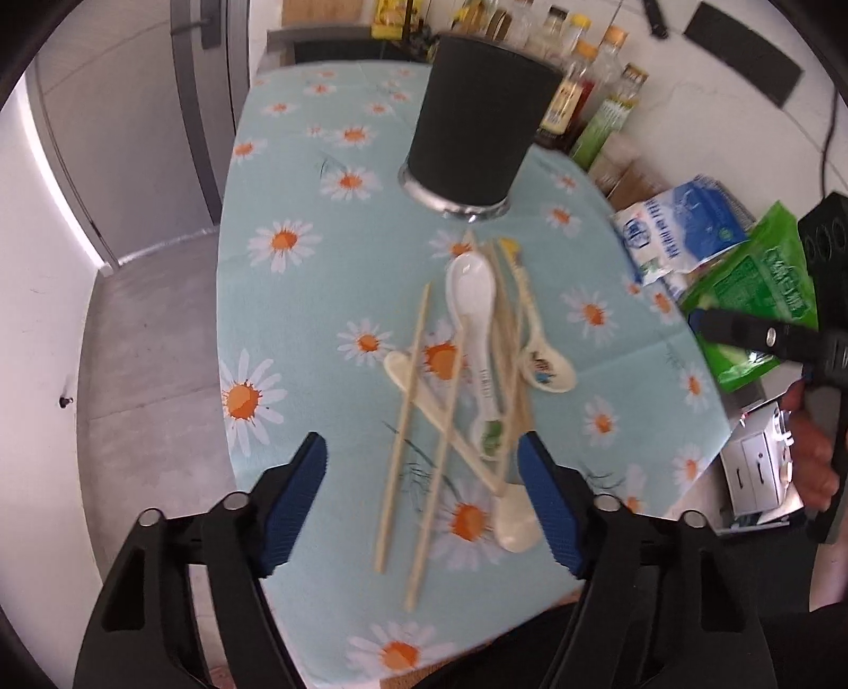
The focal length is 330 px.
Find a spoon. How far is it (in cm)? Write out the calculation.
Pixel: (469, 290)
Edge pixels: (468, 252), (479, 449)
Apparent size = sqrt((479 - 468)**2 + (449 - 252)**2) = 197 px
Actual size ~ 13.6 cm
Distance from the camera = focal length * actual size / apparent size = 330 * 13.6 / 197 = 22.8 cm
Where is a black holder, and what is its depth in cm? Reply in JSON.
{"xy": [487, 99], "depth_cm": 18.7}
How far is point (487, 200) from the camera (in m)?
0.29
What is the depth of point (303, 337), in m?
0.21
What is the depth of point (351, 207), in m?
0.27
